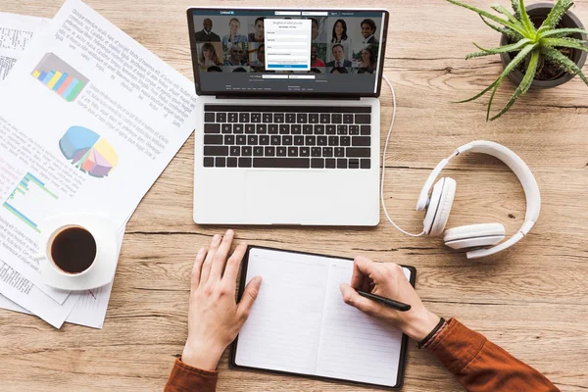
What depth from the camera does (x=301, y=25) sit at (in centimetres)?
92

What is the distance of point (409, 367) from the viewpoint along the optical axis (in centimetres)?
102

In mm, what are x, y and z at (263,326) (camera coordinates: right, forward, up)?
(-58, 1014, -246)

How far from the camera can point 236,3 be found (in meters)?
1.06

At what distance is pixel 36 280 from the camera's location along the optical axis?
1022mm

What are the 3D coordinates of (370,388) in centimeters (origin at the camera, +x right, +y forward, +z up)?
(14, 101, -36)

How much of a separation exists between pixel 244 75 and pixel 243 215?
0.26 m

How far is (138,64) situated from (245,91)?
228 mm

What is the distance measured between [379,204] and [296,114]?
234 millimetres

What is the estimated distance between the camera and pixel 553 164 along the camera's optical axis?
1.04 metres

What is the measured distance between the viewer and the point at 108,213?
1030 millimetres

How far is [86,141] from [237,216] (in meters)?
0.33

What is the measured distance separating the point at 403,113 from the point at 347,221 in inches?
9.5

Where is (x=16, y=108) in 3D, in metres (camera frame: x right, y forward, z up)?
(-0.54, 1.04, 0.17)

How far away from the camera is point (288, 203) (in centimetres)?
101

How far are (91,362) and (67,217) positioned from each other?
11.0 inches

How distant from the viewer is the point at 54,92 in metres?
1.04

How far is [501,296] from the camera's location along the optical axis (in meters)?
1.03
